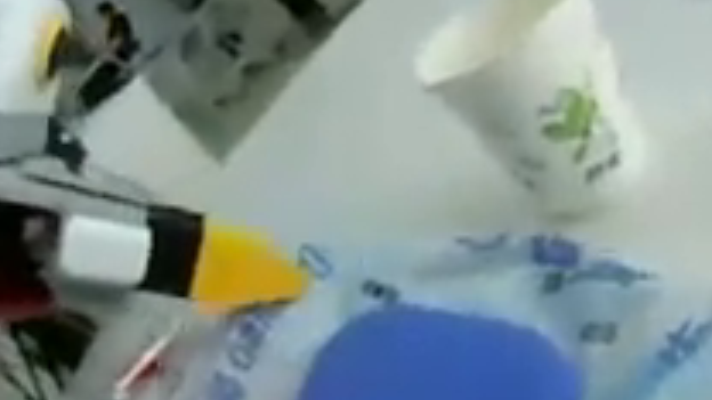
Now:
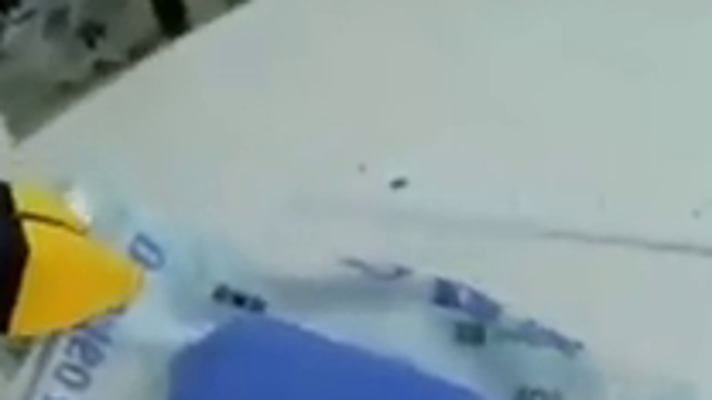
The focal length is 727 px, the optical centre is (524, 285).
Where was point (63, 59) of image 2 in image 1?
[208, 78]
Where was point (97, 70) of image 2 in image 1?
[248, 75]
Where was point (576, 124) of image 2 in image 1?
out of view
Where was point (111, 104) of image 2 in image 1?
[377, 20]
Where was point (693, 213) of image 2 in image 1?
out of view
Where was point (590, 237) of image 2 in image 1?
out of view
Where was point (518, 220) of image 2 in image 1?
out of view
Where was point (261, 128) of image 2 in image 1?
out of view
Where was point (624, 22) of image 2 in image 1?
out of view
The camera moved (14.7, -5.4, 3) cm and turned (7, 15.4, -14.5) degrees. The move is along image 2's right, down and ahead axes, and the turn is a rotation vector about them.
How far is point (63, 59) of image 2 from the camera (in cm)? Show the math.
Same point in image 1: (208, 78)
Lens distortion: too large to triangulate
Depth: about 372.4 cm
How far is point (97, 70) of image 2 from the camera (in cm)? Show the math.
Same point in image 1: (248, 75)
Lens distortion: too large to triangulate
Depth: about 380.8 cm
